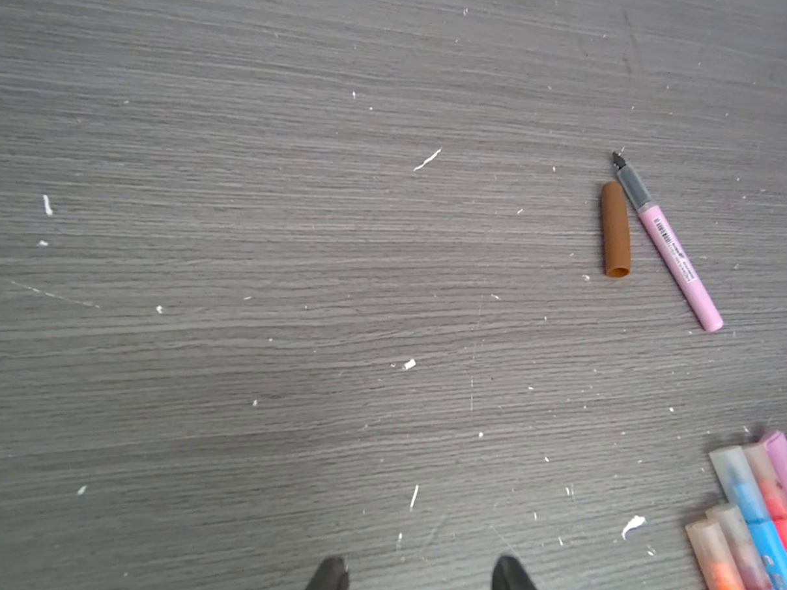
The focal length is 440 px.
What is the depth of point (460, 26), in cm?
29.9
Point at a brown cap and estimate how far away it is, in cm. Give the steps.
Pixel: (615, 224)
Endpoints: (613, 181), (618, 277)
Span in pixels = √((618 − 613)² + (277 − 181)²) = 96 px
Actual span ≈ 6.0 cm
Depth = focal length × actual span / span in pixels = 440 × 6.0 / 96 = 27.5 cm
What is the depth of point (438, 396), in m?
0.215
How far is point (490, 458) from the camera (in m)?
0.212
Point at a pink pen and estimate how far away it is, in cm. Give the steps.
Pixel: (658, 229)
Endpoints: (614, 152), (717, 329)
Span in pixels = √((717 − 614)² + (329 − 152)²) = 205 px
Actual span ≈ 12.5 cm
Depth = focal length × actual span / span in pixels = 440 × 12.5 / 205 = 26.8 cm
